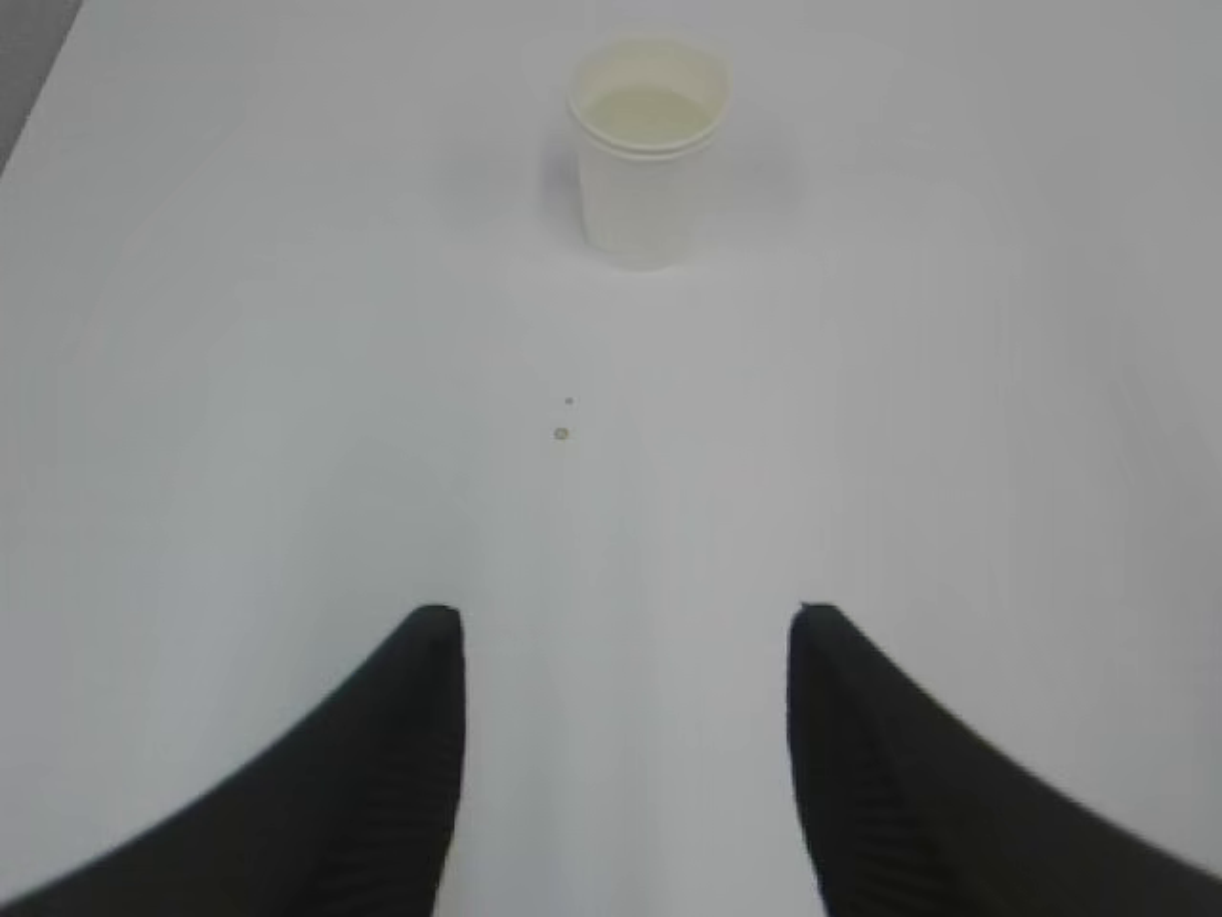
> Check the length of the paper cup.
Around 98 millimeters.
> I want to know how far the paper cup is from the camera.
Around 431 millimeters.
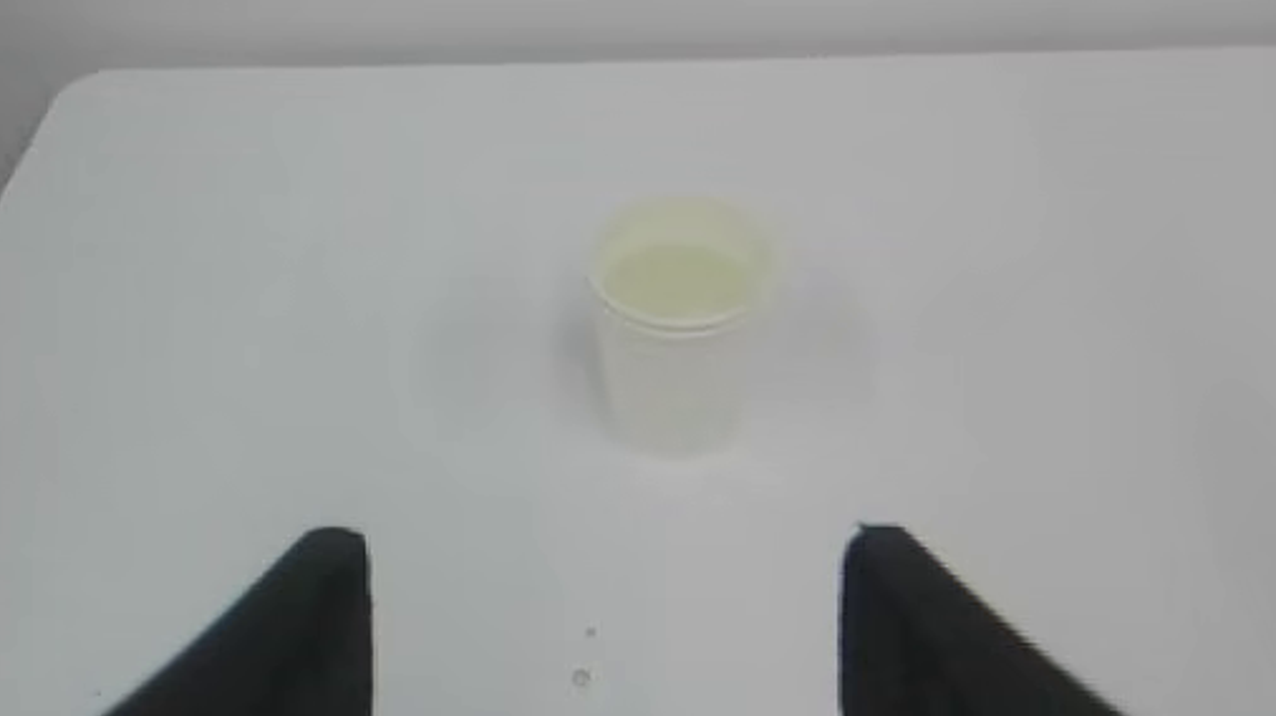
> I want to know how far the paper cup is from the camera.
Around 480 millimeters.
